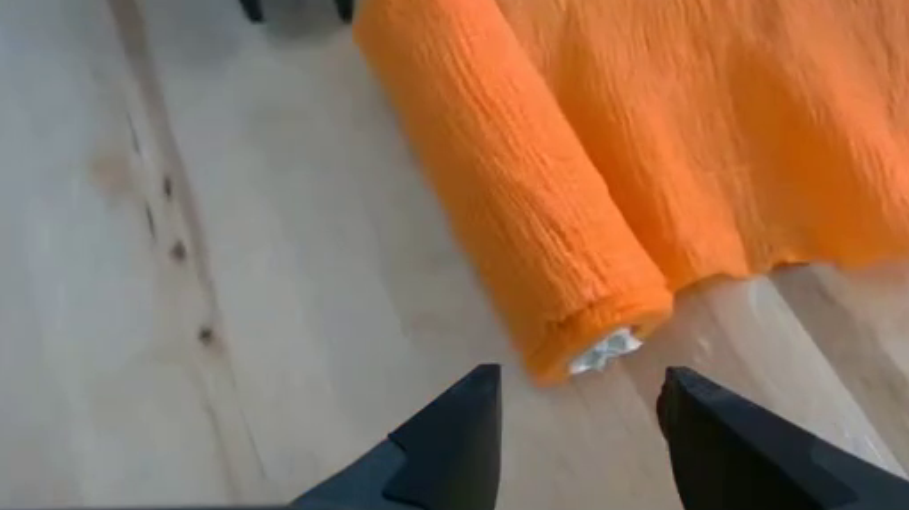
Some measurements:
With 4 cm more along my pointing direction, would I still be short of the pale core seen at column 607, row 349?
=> No.
